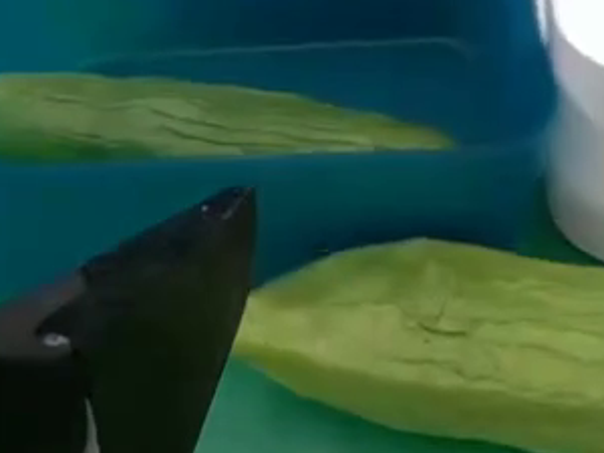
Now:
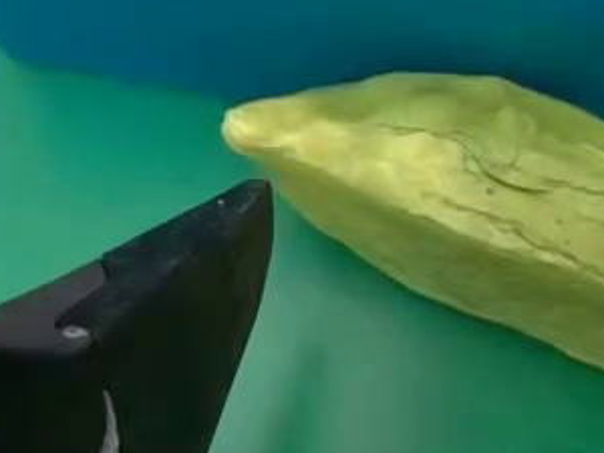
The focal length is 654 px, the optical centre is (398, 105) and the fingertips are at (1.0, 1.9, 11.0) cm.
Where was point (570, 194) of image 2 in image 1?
[491, 327]
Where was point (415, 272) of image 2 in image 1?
[385, 411]
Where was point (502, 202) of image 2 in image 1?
[438, 347]
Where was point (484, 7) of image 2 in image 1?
[390, 191]
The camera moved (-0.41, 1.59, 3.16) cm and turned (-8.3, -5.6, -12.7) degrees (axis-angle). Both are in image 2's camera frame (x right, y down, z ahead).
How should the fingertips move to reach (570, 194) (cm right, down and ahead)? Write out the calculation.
Same point in image 1: (491, 327)
Lens distortion: small
Corrected for the turn = (491, 327) rotated by (8.3, 5.6, 12.7) degrees = (512, 250)
Shift in x = 512 − 570 = -58 px
Pixels from centre = 512 − 398 = 114 px
Depth = (focal length × move right − pixels from centre × move ahead) / shift = (654 × (-0.41) − 114 × 3.16) / (-58) = (-268.14 − 360.24) / (-58) = -628.38 / (-58) = 10.8 cm
Right of the camera = (x − centre x) × depth / focal length = (570 − 398) × 10.8 / 654 = 2.8 cm
Down from the camera = (y − centre y) × depth / focal length = (194 − 105) × 10.8 / 654 = 1.5 cm
Offset = (right, down, depth) − fingertips = (2.8, 1.5, 10.8) − (1.0, 1.9, 11.0) = (1.8, -0.4, -0.2) cm
Would closing now pinch that exact spot? yes
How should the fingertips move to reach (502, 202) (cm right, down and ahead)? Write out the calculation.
Same point in image 1: (438, 347)
Lens distortion: small
Corrected for the turn = (438, 347) rotated by (8.3, 5.6, 12.7) degrees = (457, 256)
Shift in y = 256 − 202 = 54 px
Pixels from centre = 256 − 105 = 151 px
Depth = (focal length × move down − pixels from centre × move ahead) / shift = (654 × 1.59 − 151 × 3.16) / 54 = (1039.86 − 477.16) / 54 = 562.7 / 54 = 10.4 cm
Right of the camera = (x − centre x) × depth / focal length = (502 − 398) × 10.4 / 654 = 1.7 cm
Down from the camera = (y − centre y) × depth / focal length = (202 − 105) × 10.4 / 654 = 1.5 cm
Offset = (right, down, depth) − fingertips = (1.7, 1.5, 10.4) − (1.0, 1.9, 11.0) = (0.7, -0.4, -0.6) cm
Would closing now pinch that exact spot? yes
